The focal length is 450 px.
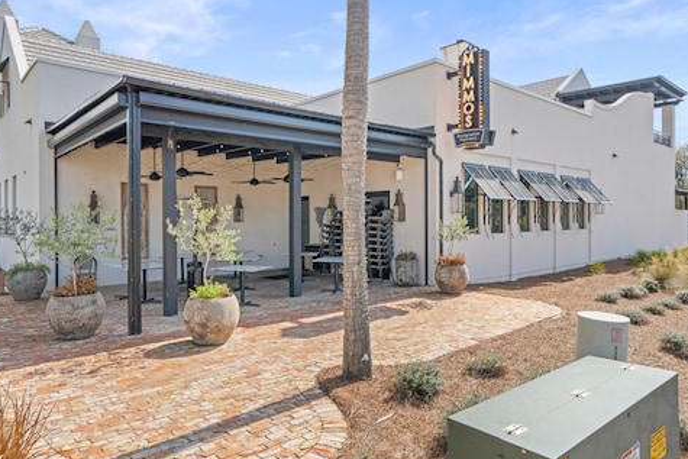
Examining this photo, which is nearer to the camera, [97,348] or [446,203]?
[97,348]

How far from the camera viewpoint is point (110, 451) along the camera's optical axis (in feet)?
12.1

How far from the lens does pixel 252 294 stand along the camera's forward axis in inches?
422

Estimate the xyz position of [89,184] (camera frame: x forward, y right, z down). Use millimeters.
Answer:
(11664, -6538, -1177)

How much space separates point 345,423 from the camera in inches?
165

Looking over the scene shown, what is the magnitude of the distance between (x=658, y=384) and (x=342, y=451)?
2.27 metres

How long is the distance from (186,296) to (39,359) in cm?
456

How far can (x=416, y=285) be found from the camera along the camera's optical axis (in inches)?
457

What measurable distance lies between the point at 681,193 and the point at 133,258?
28354 millimetres

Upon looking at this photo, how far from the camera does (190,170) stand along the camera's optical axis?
13.7 m

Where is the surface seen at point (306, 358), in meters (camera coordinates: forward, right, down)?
(6.04, -0.49, 1.67)

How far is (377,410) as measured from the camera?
175 inches

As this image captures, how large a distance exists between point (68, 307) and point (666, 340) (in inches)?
338

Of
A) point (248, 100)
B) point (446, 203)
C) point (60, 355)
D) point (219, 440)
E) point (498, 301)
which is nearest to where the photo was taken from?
point (219, 440)

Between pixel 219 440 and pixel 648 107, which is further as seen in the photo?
pixel 648 107

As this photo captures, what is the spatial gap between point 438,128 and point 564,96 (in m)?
12.2

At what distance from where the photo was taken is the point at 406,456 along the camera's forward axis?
3.61 meters

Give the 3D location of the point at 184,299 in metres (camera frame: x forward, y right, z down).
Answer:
(10.18, -3.52, 1.51)

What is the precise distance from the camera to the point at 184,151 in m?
12.7

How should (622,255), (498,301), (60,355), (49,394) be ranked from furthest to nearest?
1. (622,255)
2. (498,301)
3. (60,355)
4. (49,394)

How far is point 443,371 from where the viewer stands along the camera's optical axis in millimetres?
5529

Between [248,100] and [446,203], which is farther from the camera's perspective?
[446,203]

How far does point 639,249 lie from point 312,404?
65.3ft
